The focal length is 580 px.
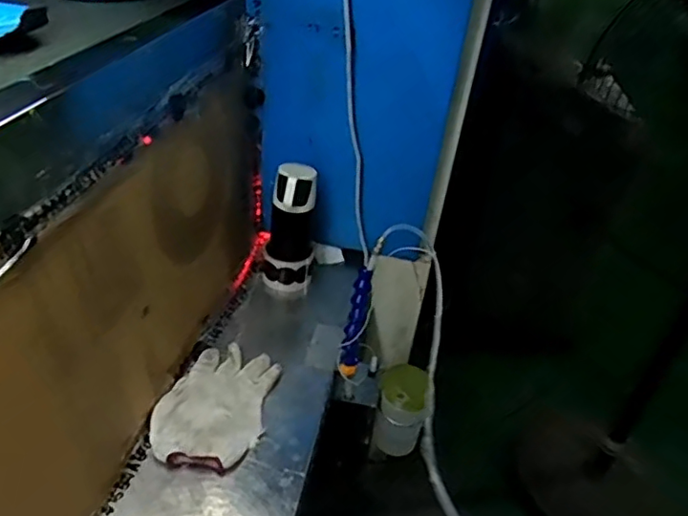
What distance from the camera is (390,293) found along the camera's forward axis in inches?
40.52

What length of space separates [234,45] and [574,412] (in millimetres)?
1292

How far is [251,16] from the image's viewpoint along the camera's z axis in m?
0.829

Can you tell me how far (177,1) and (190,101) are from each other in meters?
0.210

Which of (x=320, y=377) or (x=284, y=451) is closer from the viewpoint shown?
(x=284, y=451)

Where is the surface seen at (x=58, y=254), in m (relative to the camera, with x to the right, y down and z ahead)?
(-0.242, -0.003, 0.494)

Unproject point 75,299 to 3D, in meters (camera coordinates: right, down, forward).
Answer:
(-0.242, 0.038, 0.527)

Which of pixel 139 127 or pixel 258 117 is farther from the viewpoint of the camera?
pixel 258 117

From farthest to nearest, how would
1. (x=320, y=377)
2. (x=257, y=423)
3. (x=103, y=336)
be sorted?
(x=320, y=377), (x=257, y=423), (x=103, y=336)

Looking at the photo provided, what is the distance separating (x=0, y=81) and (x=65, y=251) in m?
0.148

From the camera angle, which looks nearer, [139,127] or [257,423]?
[139,127]

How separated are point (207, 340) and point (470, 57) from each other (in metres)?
0.566

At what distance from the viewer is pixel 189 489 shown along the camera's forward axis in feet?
2.109

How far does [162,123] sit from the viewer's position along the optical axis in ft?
2.168

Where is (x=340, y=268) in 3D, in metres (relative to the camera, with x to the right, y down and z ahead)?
(-0.006, 0.019, 1.010)

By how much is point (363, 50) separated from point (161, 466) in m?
0.639

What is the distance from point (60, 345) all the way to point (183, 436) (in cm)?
22.5

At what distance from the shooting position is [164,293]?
0.706 metres

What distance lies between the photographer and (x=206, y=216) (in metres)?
0.798

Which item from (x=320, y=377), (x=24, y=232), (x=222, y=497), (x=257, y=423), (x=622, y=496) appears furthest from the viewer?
(x=622, y=496)

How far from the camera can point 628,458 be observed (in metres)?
1.264

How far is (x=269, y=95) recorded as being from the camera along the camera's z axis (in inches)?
35.06

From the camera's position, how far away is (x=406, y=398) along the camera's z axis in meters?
0.800
